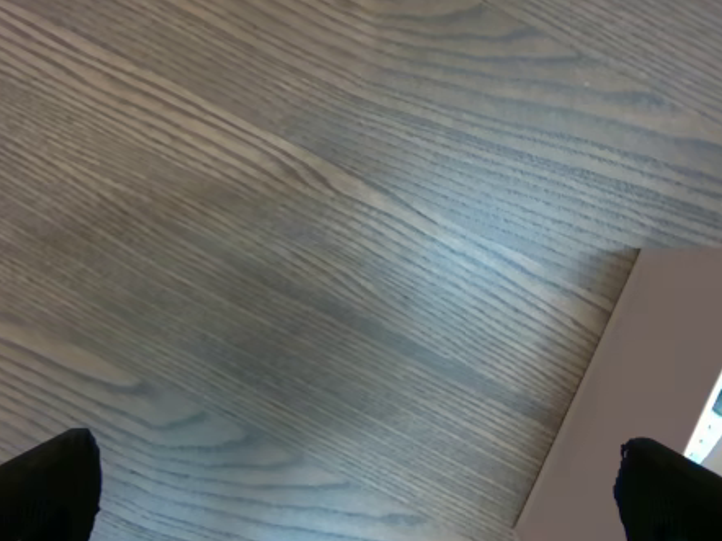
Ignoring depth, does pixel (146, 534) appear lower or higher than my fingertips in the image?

lower

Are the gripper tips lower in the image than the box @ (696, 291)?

yes

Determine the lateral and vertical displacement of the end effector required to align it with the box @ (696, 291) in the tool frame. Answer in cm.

15.5 cm right, 4.4 cm down

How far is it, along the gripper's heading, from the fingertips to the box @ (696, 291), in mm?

145 mm

